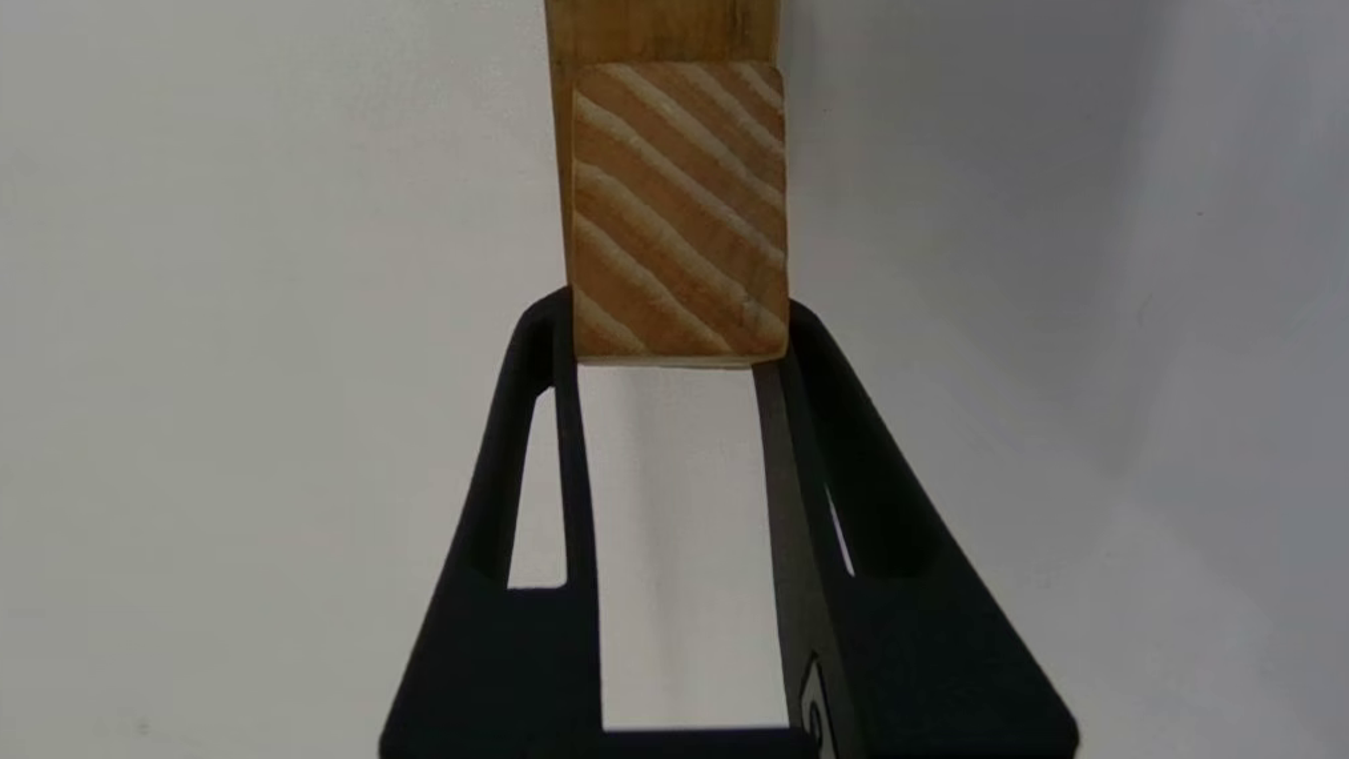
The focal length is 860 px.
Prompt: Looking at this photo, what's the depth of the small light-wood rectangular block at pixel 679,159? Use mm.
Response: 95 millimetres

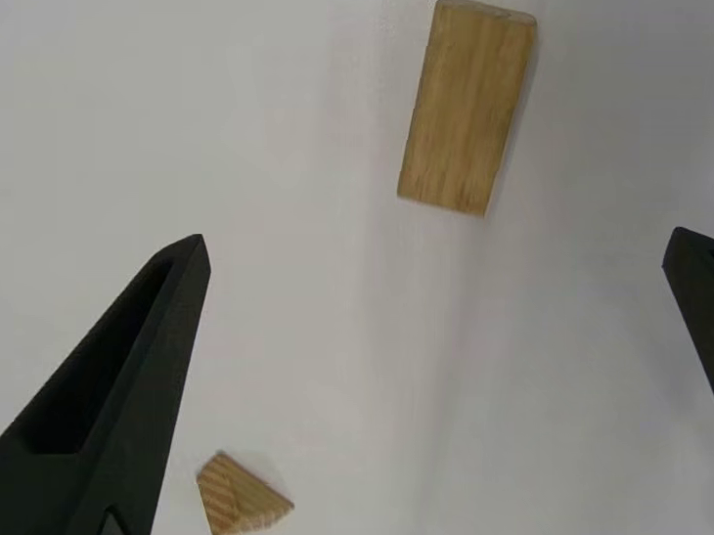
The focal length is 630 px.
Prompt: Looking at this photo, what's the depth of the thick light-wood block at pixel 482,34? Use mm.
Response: 170 millimetres

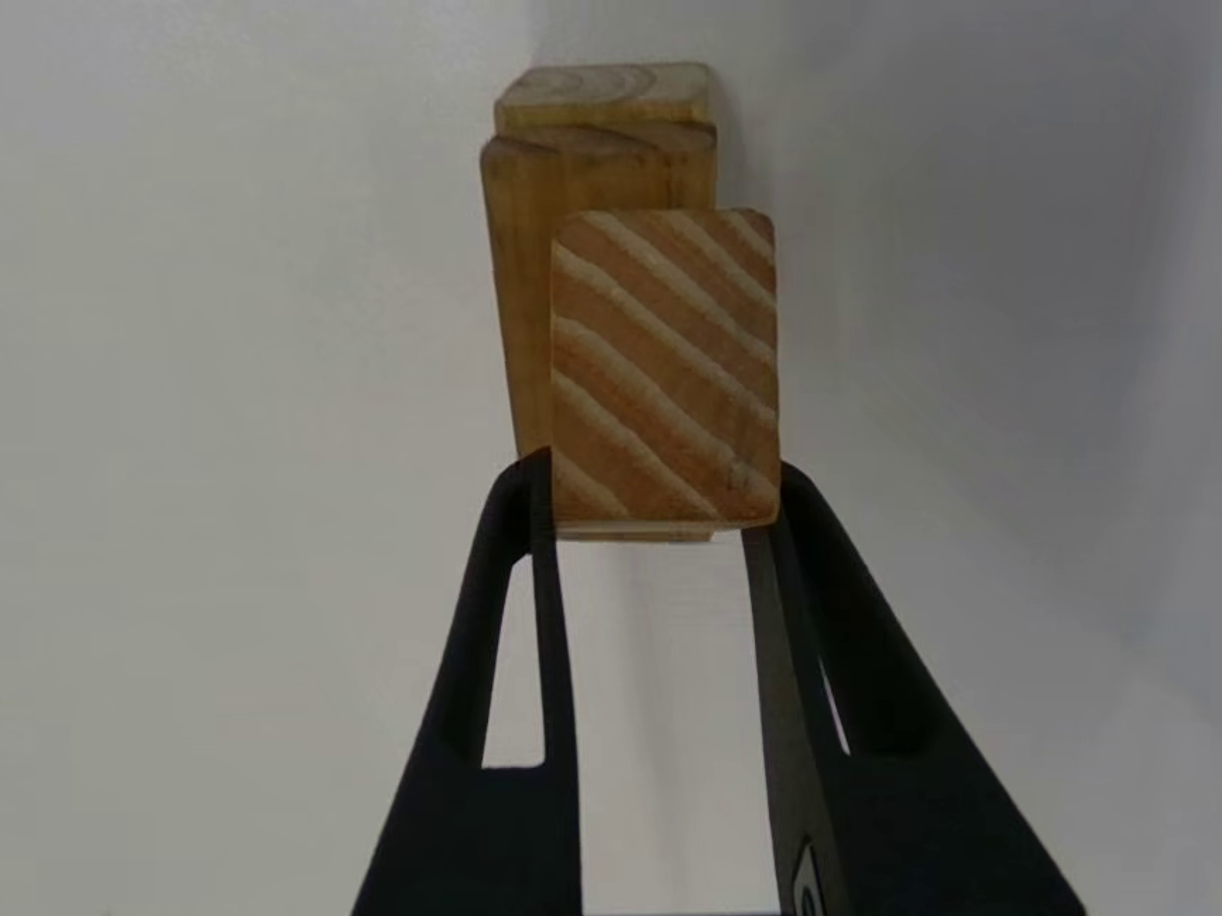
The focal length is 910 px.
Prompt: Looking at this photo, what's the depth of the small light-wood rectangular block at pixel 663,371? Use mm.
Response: 97 millimetres

